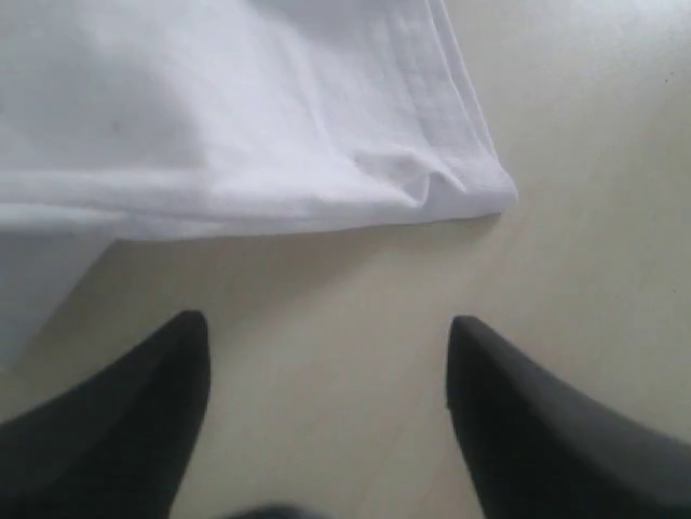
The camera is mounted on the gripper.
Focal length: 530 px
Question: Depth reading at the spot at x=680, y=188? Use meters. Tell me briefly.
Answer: The depth is 0.230 m.

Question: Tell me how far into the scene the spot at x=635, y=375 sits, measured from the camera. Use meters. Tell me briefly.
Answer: Approximately 0.196 m.

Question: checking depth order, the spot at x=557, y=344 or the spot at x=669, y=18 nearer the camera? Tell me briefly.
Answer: The spot at x=557, y=344.

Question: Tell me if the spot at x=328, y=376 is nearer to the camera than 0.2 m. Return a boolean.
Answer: true

